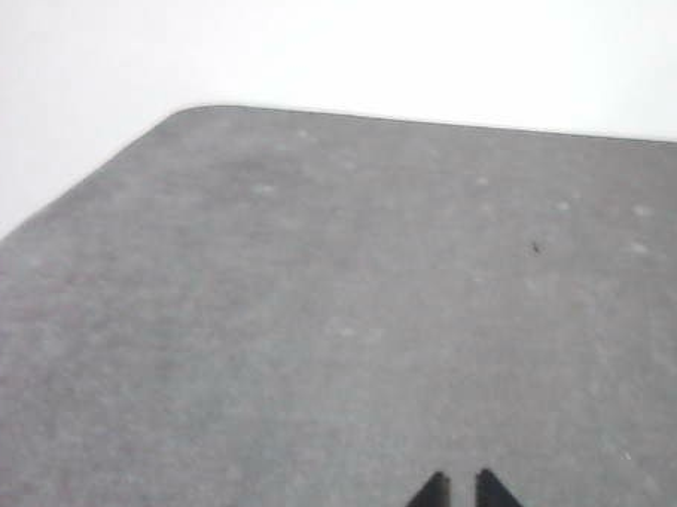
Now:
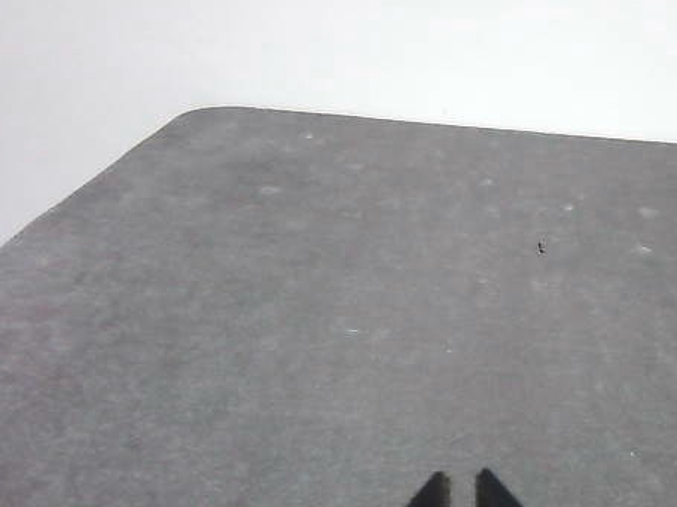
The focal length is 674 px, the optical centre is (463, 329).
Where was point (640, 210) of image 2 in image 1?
[635, 208]
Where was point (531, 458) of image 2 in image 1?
[528, 460]
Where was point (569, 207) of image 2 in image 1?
[564, 206]
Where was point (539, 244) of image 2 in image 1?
[534, 243]
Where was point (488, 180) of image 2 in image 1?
[484, 179]
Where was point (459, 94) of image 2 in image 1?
[453, 92]
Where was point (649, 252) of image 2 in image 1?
[644, 251]
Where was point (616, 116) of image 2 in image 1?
[612, 115]
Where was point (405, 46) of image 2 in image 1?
[400, 44]
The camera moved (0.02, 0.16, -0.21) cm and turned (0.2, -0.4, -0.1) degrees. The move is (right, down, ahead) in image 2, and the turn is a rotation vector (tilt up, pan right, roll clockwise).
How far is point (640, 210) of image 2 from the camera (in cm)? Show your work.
Same point in image 1: (635, 208)
Lens distortion: small
Without the rotation = (635, 208) rotated by (-0.2, 0.4, 0.1) degrees = (640, 211)
Disparity in y = 211 - 210 = 1 px, too small to triangulate
Depth ≈ 55.2 cm
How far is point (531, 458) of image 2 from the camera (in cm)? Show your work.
Same point in image 1: (528, 460)
Lens distortion: small
Without the rotation = (528, 460) rotated by (-0.2, 0.4, 0.1) degrees = (533, 463)
Disparity in y = 463 - 458 = 5 px, too small to triangulate
Depth ≈ 30.2 cm
